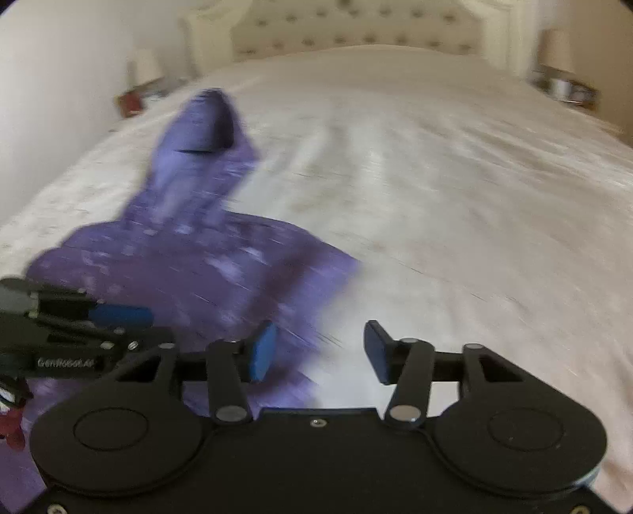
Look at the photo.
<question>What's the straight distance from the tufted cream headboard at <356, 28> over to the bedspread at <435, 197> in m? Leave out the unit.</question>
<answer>1.277</answer>
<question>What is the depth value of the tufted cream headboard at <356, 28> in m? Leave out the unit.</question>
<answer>1.041</answer>
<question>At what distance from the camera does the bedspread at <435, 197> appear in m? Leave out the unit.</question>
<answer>0.323</answer>
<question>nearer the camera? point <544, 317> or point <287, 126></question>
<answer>point <544, 317></answer>
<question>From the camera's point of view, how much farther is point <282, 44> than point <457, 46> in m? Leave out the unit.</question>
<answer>0.193</answer>
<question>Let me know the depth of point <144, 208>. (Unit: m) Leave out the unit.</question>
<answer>0.371</answer>
